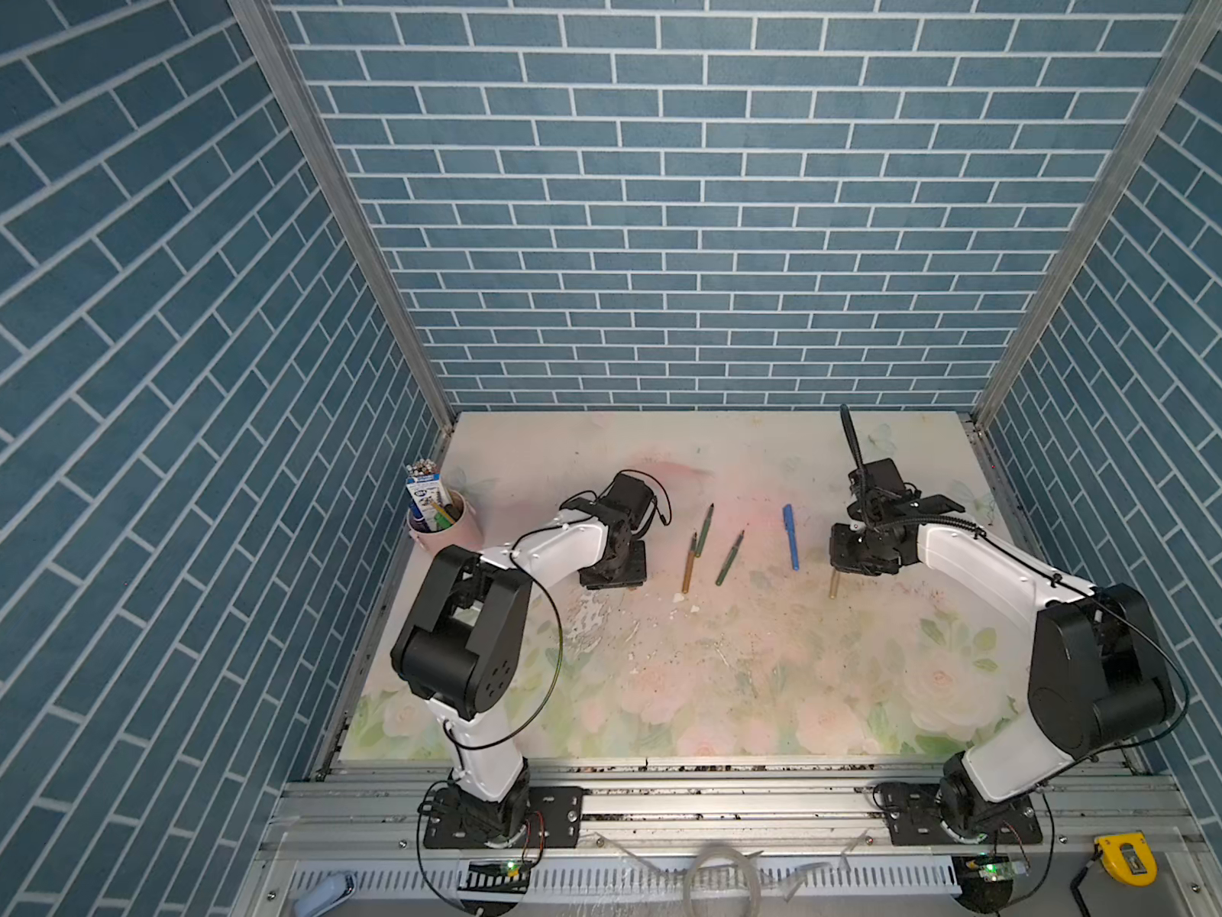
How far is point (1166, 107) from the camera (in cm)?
78.8
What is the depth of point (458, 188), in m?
0.89
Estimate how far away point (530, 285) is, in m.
1.02
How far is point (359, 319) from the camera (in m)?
0.96
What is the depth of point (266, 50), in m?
0.73
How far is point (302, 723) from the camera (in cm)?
81.5
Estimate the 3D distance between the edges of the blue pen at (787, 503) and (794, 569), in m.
0.14
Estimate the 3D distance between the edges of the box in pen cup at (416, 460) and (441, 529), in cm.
11.6
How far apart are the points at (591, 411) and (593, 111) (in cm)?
60.9
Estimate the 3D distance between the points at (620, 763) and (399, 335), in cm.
86.2
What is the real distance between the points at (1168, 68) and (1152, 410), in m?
0.46
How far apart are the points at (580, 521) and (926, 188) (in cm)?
75.3
